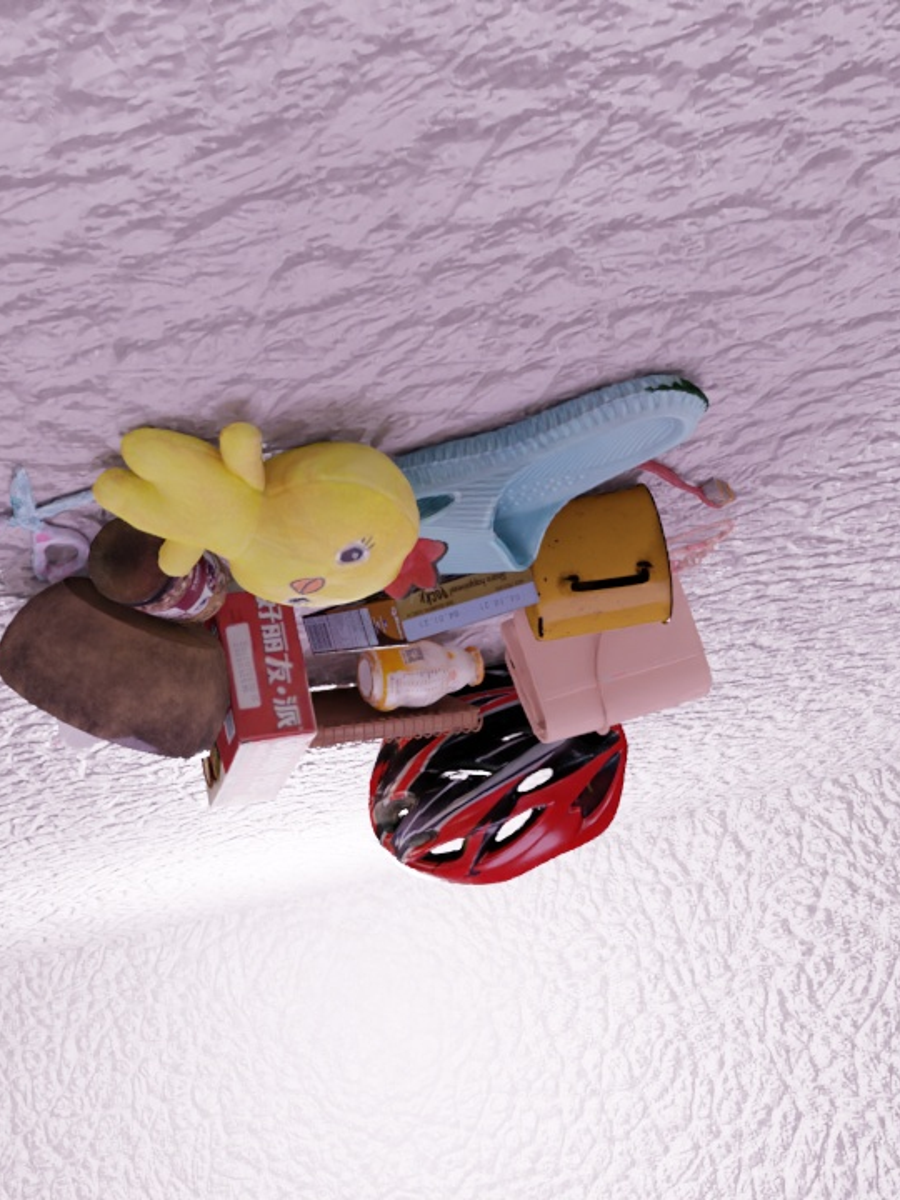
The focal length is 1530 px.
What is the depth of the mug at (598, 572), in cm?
106.4
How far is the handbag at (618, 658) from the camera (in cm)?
122.8
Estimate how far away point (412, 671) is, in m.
1.331
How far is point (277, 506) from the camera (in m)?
0.845
